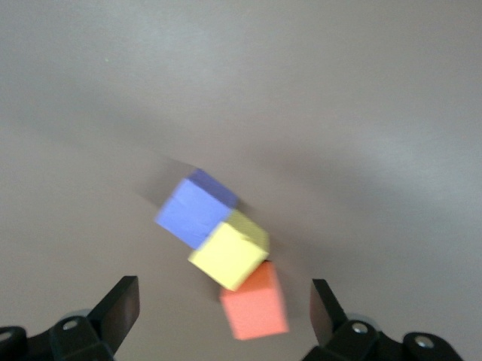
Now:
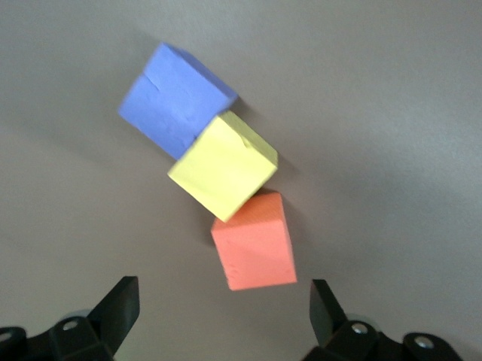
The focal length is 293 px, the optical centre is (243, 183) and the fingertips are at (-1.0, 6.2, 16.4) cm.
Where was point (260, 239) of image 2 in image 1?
[259, 302]
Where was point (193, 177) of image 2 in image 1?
[207, 261]
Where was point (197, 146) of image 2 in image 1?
[210, 241]
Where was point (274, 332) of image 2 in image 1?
out of view
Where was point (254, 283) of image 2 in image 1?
[256, 334]
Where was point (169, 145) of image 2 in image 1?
[190, 240]
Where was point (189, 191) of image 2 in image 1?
[204, 270]
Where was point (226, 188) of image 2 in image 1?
[232, 268]
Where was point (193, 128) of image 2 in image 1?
[207, 230]
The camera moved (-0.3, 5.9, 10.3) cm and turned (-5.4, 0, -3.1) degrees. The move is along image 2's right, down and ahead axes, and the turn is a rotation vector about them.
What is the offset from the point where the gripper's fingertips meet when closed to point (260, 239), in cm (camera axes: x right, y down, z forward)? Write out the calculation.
In image 1: (259, 302)
Lens distortion: small
With the camera's turn undone = (259, 302) rotated by (5.4, 0, 3.1) degrees = (253, 272)
Disparity in y = 272 - 239 = 33 px
Pixels from centre = 272 - 183 = 89 px
Depth = (focal length × move down - pixels from centre × move ahead) / disparity = (293 × 5.9 - 89 × 10.3) / 33 = (1728.7 - 916.7) / 33 = 812 / 33 = 24.6 cm
Right of the camera = (x - centre x) × depth / focal length = (260 - 243) × 24.6 / 293 = 1.4 cm
Down from the camera = (y - centre y) × depth / focal length = (239 - 183) × 24.6 / 293 = 4.7 cm
Offset = (right, down, depth) - fingertips = (1.4, 4.7, 24.6) - (-1.0, 6.2, 16.4) = (2.4, -1.5, 8.2) cm
Would the fingertips close on that exact spot? no
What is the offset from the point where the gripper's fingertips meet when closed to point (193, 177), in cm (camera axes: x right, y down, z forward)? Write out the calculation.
In image 1: (207, 261)
Lens distortion: small
With the camera's turn undone = (207, 261) rotated by (5.4, 0, 3.1) degrees = (204, 230)
Disparity in y = 230 - 177 = 53 px
Pixels from centre = 230 - 183 = 47 px
Depth = (focal length × move down - pixels from centre × move ahead) / disparity = (293 × 5.9 - 47 × 10.3) / 53 = (1728.7 - 484.1) / 53 = 1244.6 / 53 = 23.5 cm
Right of the camera = (x - centre x) × depth / focal length = (193 - 243) × 23.5 / 293 = -4.0 cm
Down from the camera = (y - centre y) × depth / focal length = (177 - 183) × 23.5 / 293 = -0.5 cm
Offset = (right, down, depth) - fingertips = (-4.0, -0.5, 23.5) - (-1.0, 6.2, 16.4) = (-3.0, -6.7, 7.1) cm
Would the fingertips close on that exact spot? no
